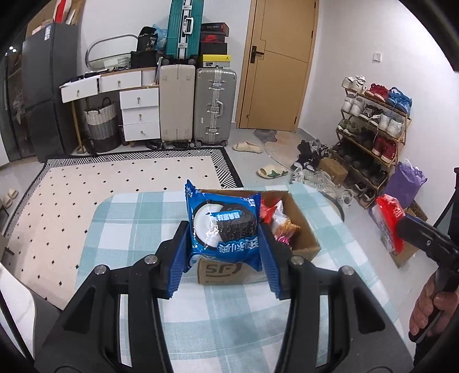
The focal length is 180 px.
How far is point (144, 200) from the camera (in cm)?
44.0
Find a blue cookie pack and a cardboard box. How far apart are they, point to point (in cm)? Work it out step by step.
Blue cookie pack: pixel (223, 223), depth ≈ 10.9 cm
Cardboard box: pixel (327, 165), depth ≈ 137.2 cm
Difference in the image plane ≈ 92.9 cm
Depth difference = 137.2 - 10.9 = 126.3 cm
Straight-line distance = √(difference in the image plane² + depth difference²) = √(92.9² + 126.3²) = 156.8 cm
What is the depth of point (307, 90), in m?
2.09
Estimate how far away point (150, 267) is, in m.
0.07
